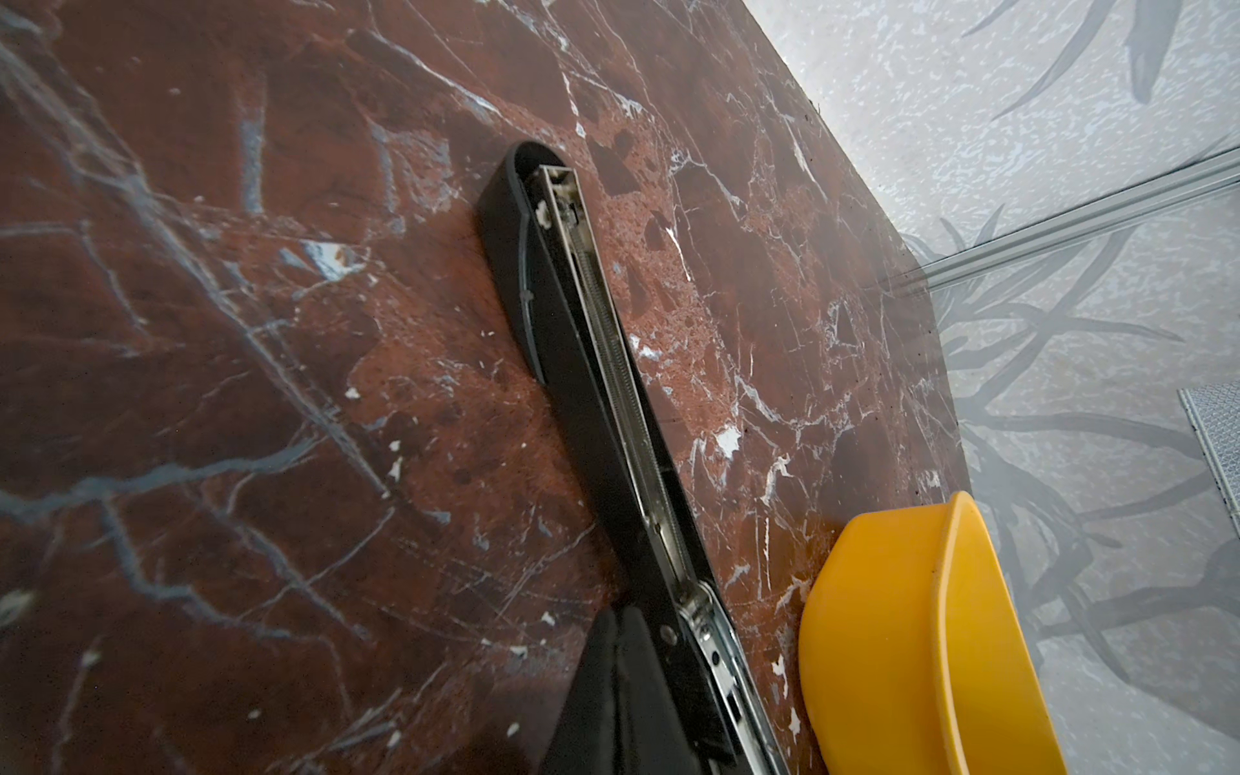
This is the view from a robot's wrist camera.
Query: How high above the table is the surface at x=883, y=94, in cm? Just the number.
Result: 4.8
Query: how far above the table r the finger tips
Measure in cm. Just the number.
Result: 4.2
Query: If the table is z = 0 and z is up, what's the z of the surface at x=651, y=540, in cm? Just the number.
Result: 2.5
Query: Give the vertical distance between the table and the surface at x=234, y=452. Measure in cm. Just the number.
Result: 0.0
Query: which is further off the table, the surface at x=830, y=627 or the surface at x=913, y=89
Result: surface at x=913, y=89
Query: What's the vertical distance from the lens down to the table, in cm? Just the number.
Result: 12.0
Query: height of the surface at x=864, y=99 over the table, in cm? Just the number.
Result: 3.1
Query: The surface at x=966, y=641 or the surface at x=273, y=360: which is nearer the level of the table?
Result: surface at x=273, y=360
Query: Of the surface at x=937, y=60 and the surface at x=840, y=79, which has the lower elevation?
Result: surface at x=840, y=79
